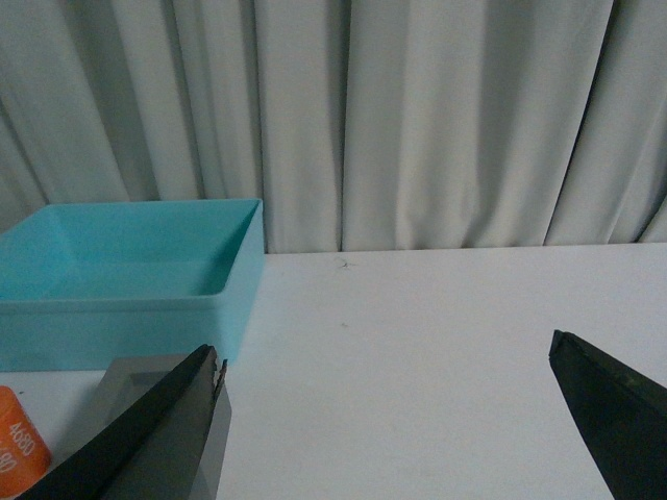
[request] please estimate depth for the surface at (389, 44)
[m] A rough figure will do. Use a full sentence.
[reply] Measured from the camera, the surface at (389, 44) is 0.48 metres away.
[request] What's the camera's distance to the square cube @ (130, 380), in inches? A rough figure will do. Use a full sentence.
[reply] The estimated depth of the square cube @ (130, 380) from the camera is 14 inches.
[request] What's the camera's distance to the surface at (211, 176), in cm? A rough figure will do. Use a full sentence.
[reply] In this image, the depth of the surface at (211, 176) is roughly 58 centimetres.
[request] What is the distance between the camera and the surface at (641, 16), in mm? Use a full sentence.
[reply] Along the camera's viewing axis, the surface at (641, 16) is 469 millimetres out.
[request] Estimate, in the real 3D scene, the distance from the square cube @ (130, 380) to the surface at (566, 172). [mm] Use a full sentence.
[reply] The square cube @ (130, 380) and the surface at (566, 172) are 612 millimetres apart.
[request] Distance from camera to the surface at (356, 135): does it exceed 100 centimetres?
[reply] no
